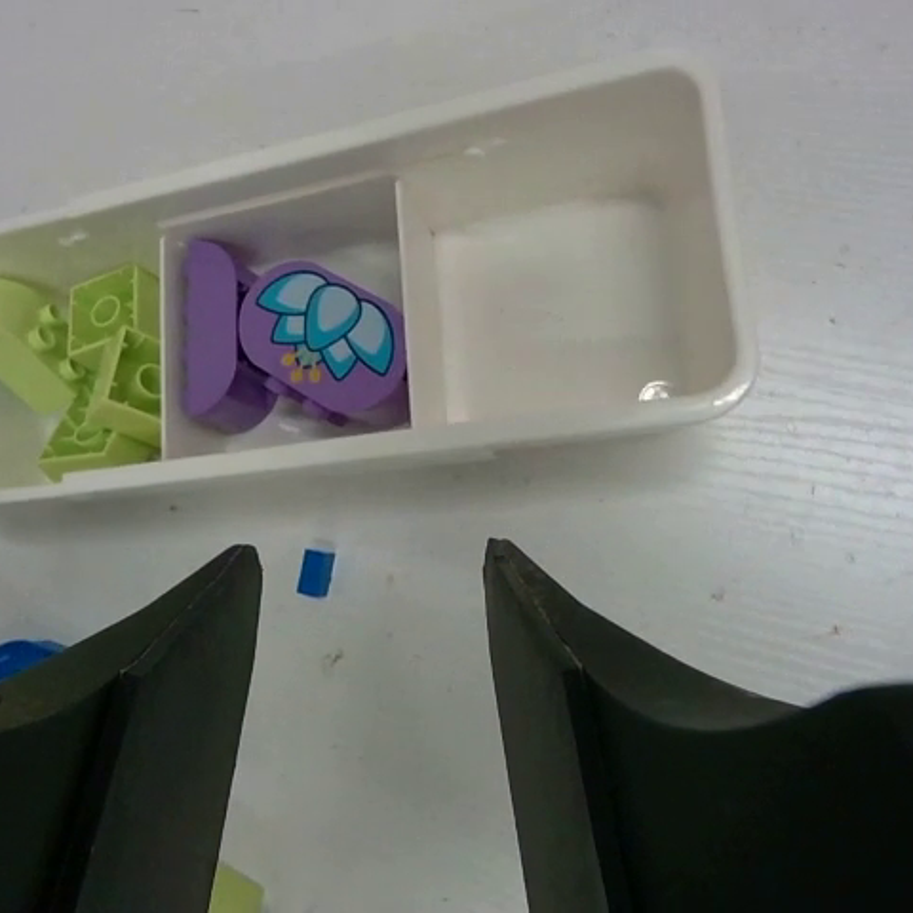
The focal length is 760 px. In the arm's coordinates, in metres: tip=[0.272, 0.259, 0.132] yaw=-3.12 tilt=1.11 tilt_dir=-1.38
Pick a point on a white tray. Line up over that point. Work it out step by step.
White tray: at (543, 219)
Going straight down, the gripper lands at: (488, 581)
Gap right in the picture ≈ 0.026 m
Gap up in the picture ≈ 0.119 m
Picture right, in the arm's axes = (cos(yaw), sin(yaw)) = (cos(-3.12), sin(-3.12)) = (-1.000, -0.022)
Picture up, in the arm's axes = (-sin(yaw), cos(yaw)) = (0.022, -1.000)
Move = gap right × picture right + gap up × picture up = 0.026 × (-1.000, -0.022) + 0.119 × (0.022, -1.000) = (-0.023, -0.120) m
Target = tip + move = (0.272, 0.259) + (-0.023, -0.120) = (0.249, 0.139) m
Length of the move = √((-0.023)² + (-0.120)²) = 0.122 m
Lined up to begin with (within 0.02 m)? 0.122 ≥ 0.02, so no
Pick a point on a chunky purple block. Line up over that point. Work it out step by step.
Chunky purple block: at (227, 394)
Going straight down, the gripper lands at: (488, 581)
Gap right in the picture ≈ -0.077 m
Gap up in the picture ≈ 0.061 m
Picture right, in the arm's axes = (cos(yaw), sin(yaw)) = (cos(-3.12), sin(-3.12)) = (-1.000, -0.022)
Picture up, in the arm's axes = (-sin(yaw), cos(yaw)) = (0.022, -1.000)
Move = gap right × picture right + gap up × picture up = -0.077 × (-1.000, -0.022) + 0.061 × (0.022, -1.000) = (0.078, -0.059) m
Target = tip + move = (0.272, 0.259) + (0.078, -0.059) = (0.350, 0.200) m
Length of the move = √(0.078² + (-0.059)²) = 0.098 m
Lined up to begin with (within 0.02 m)? 0.098 ≥ 0.02, so no
